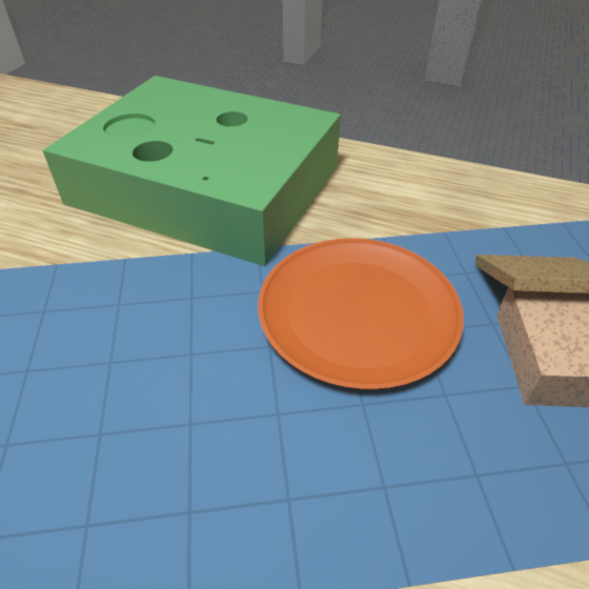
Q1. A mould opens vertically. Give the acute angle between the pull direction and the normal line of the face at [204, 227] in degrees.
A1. 90

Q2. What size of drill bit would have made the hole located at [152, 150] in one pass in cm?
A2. 3.0

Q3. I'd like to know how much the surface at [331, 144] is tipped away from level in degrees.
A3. 90

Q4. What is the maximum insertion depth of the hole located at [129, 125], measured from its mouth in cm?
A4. 0.4

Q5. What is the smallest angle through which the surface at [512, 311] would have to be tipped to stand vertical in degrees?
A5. 0

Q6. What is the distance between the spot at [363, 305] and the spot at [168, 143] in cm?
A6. 19.4

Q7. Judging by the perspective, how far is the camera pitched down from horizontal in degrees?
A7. 46

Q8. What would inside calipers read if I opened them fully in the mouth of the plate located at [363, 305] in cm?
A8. 12.5

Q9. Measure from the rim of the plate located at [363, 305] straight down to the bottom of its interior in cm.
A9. 0.7

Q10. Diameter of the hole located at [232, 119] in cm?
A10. 2.6

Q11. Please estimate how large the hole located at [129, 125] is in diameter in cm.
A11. 4.1

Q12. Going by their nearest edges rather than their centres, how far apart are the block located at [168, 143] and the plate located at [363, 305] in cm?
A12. 1.1

